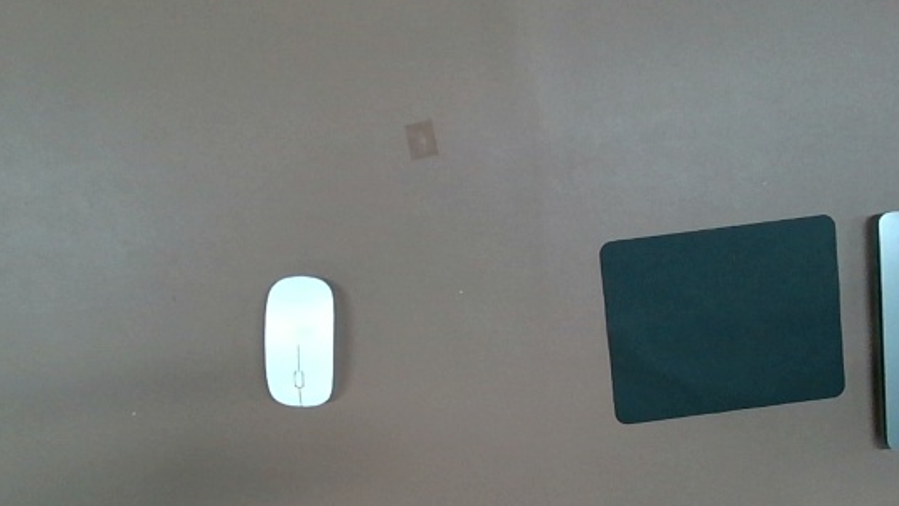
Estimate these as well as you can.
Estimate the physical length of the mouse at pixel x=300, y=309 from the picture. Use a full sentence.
The real-world length of the mouse at pixel x=300, y=309 comes to approximately 4.5 inches.
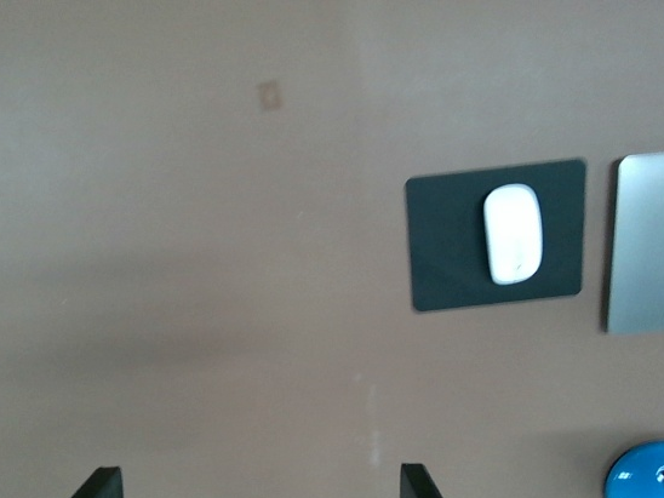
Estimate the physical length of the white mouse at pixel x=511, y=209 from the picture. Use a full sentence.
The real-world length of the white mouse at pixel x=511, y=209 comes to approximately 4.5 inches.
